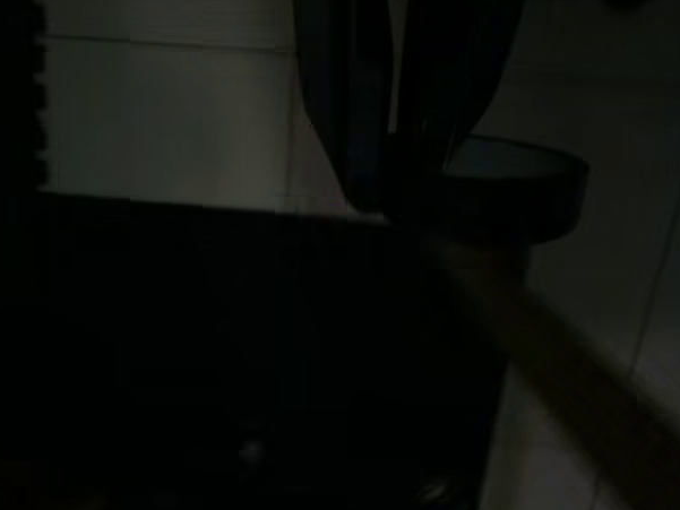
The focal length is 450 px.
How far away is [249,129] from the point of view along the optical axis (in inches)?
27.44

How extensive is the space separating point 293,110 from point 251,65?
90mm

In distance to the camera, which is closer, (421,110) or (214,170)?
(421,110)

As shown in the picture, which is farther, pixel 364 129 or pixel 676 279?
pixel 676 279

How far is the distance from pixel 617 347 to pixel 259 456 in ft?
2.190

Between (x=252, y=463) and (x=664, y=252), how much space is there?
0.804 metres

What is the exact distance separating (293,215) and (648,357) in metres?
0.622

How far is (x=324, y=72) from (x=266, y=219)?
2.180ft

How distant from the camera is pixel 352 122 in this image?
0.249 feet

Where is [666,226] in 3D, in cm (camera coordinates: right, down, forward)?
(49.0, -4.3, 66.1)

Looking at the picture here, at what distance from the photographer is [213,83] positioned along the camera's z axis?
687 mm

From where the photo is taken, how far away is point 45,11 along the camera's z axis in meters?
0.700

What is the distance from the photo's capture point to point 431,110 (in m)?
0.075

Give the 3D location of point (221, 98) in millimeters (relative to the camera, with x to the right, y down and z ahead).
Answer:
(-182, -239, 691)

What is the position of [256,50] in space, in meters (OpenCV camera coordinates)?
(-0.124, -0.303, 0.666)

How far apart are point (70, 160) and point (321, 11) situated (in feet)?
2.717

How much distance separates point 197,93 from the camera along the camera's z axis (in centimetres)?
69.4

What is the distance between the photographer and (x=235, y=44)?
0.669 m

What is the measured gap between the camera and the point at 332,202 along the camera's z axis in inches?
27.89

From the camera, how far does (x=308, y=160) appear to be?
0.696 m
